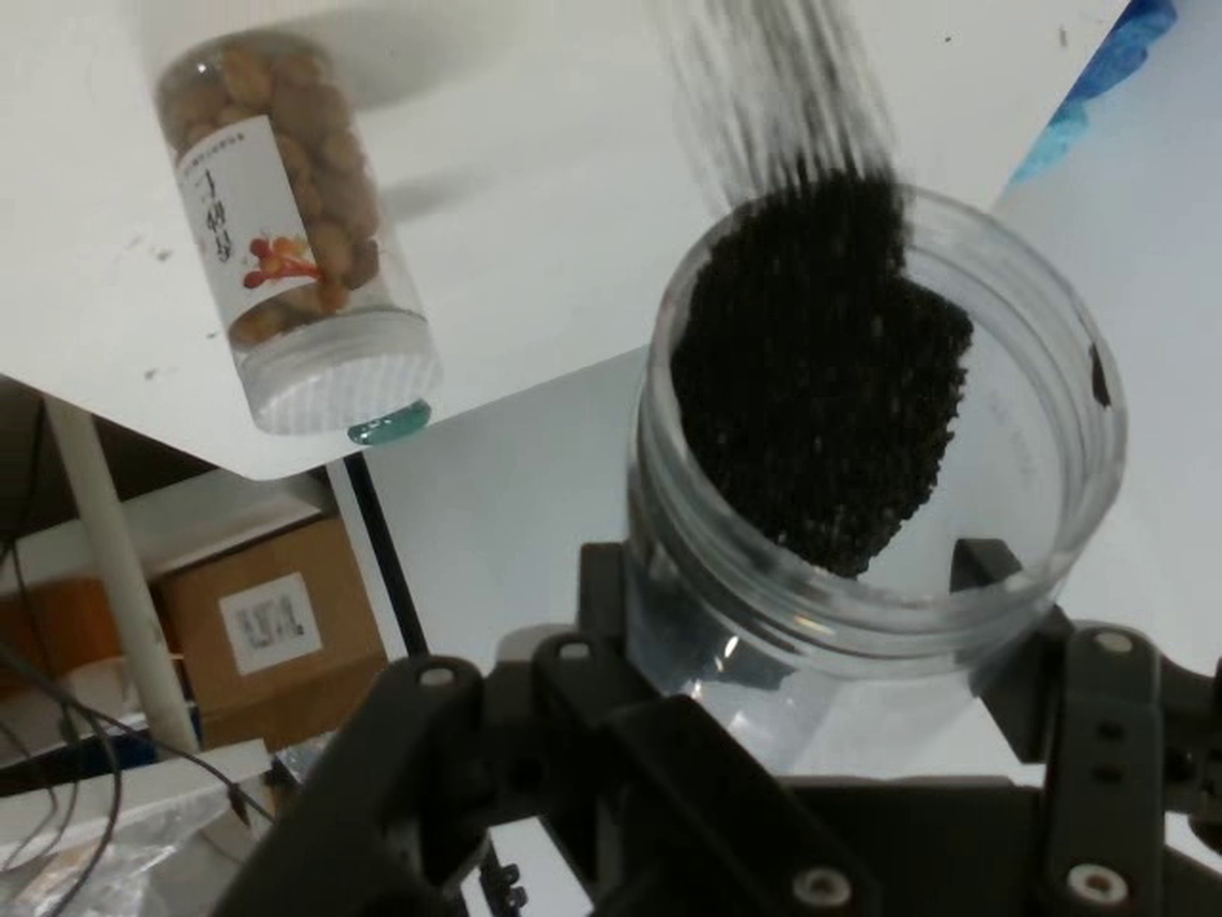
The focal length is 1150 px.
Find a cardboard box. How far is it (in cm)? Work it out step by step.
Location: (270, 623)
Opposite edges: (248, 550), (307, 738)
Span in pixels = sqrt((307 - 248)^2 + (738 - 550)^2) = 197 px
Real span ≈ 24.0 cm
Depth = focal length * real span / span in pixels = 1150 * 24.0 / 197 = 140.1 cm
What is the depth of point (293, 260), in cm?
36.6
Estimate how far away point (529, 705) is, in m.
0.142
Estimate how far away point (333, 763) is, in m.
0.120
